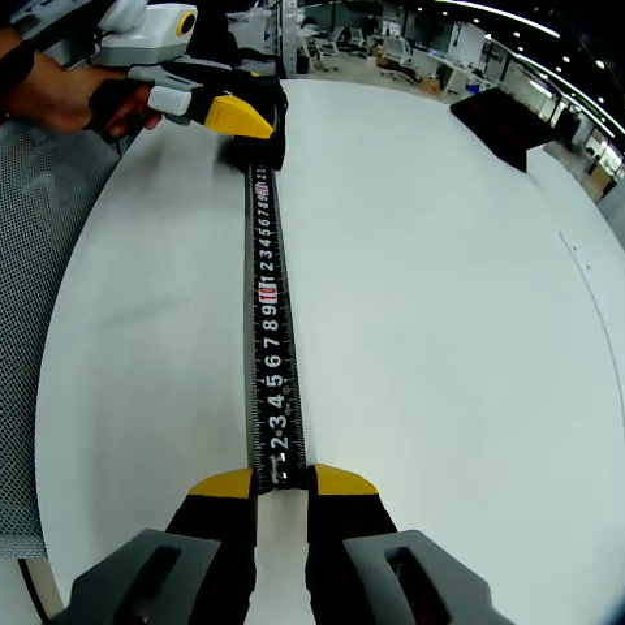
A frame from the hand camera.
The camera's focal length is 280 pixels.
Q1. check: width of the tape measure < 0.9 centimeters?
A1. No.

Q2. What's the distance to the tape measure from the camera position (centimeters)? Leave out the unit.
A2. 10.8

